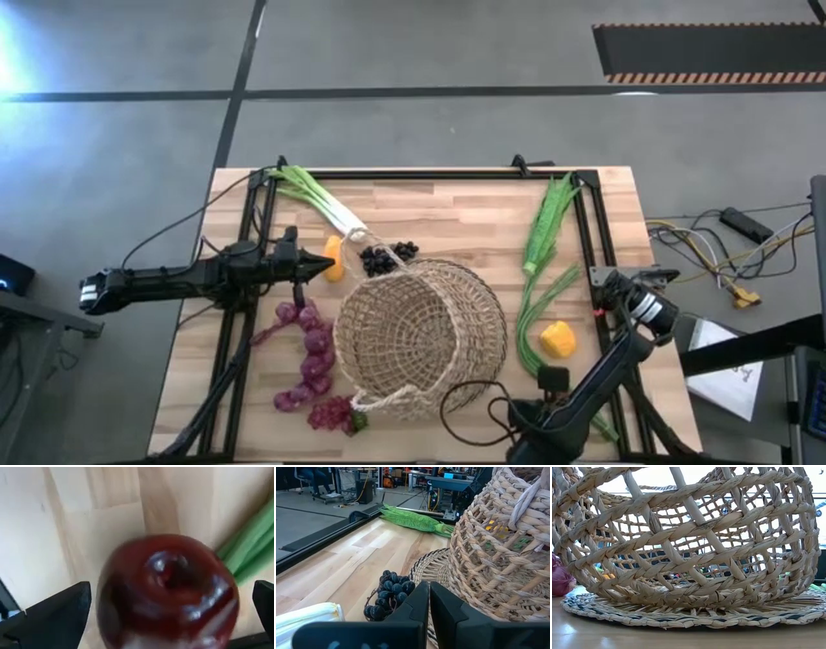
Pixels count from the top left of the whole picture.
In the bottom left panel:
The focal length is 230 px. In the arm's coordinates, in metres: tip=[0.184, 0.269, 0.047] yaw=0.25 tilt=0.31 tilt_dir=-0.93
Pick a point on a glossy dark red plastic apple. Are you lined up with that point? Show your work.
Glossy dark red plastic apple: at (168, 605)
Spot straight below the gripper: (178, 595)
Gap right in the picture ≈ -0.007 m
Gap up in the picture ≈ 0.007 m, after correcting for the viewing angle (in raw pixels, the point is below the landing spot)
Picture right, in the arm's axes = (cos(yaw), sin(yaw)) = (cos(0.25), sin(0.25)) = (0.969, 0.247)
Picture up, in the arm's axes = (-sin(yaw), cos(yaw)) = (-0.247, 0.969)
Move = gap right × picture right + gap up × picture up = -0.007 × (0.969, 0.247) + 0.007 × (-0.247, 0.969) = (-0.009, 0.005) m
Target = tip + move = (0.184, 0.269) + (-0.009, 0.005) = (0.175, 0.274) m
Length of the move = √((-0.009)² + 0.005²) = 0.010 m
Lined up (within 0.02 m)? 0.010 < 0.02, so yes
